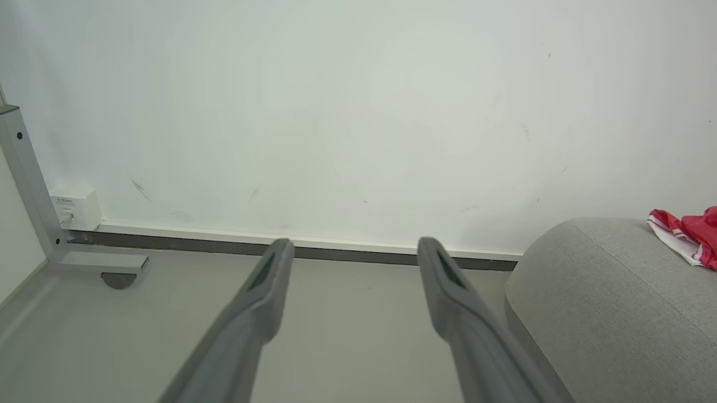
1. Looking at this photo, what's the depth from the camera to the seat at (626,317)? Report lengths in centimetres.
Around 45.9 centimetres.
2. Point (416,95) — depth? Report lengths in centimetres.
Its depth is about 70.0 centimetres.
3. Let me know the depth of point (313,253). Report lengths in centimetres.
Close to 86.9 centimetres.
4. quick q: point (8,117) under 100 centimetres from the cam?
Yes.
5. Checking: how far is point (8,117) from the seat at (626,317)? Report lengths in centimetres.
Roughly 103.1 centimetres in a straight line.
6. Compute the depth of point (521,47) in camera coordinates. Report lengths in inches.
About 26.7 inches from the camera.
